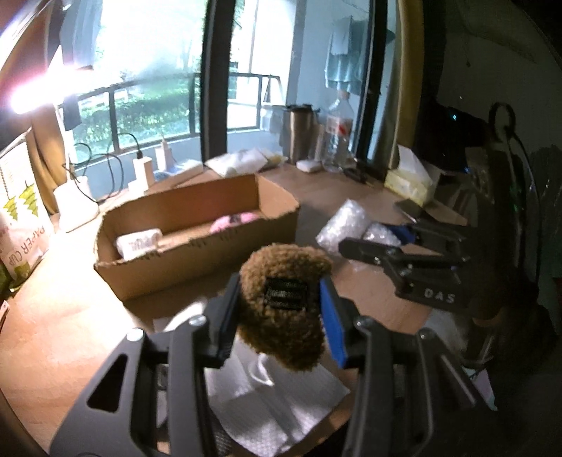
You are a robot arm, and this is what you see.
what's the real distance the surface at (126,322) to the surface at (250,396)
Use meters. Just about 0.158 meters.
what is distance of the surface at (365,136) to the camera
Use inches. Approximately 40.9 inches.
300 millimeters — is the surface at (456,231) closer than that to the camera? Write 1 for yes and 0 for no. 1
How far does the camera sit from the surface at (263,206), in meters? About 0.366 meters from the camera.
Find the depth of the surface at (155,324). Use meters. It's 0.187 meters away.
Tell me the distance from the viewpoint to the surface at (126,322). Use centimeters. It's about 18.0 centimeters away.
